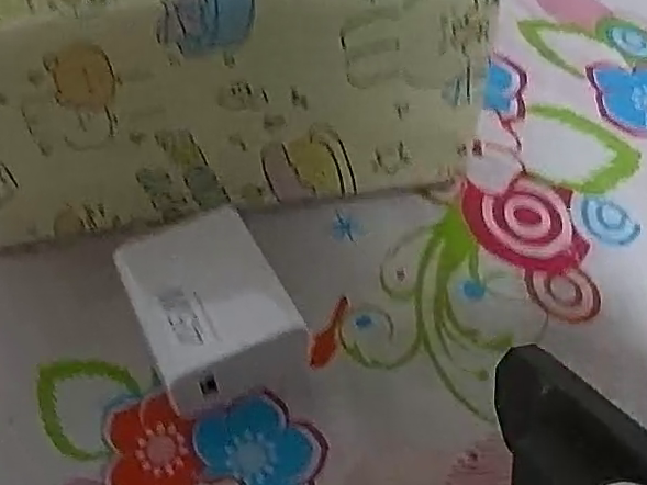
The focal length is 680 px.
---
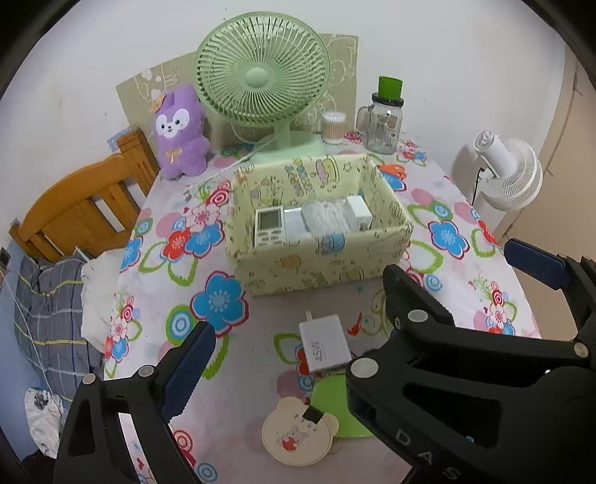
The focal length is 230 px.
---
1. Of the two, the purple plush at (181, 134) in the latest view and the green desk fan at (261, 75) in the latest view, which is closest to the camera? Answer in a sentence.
The green desk fan sits closer.
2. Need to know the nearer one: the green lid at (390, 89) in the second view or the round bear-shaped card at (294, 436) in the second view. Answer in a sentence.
The round bear-shaped card is nearer.
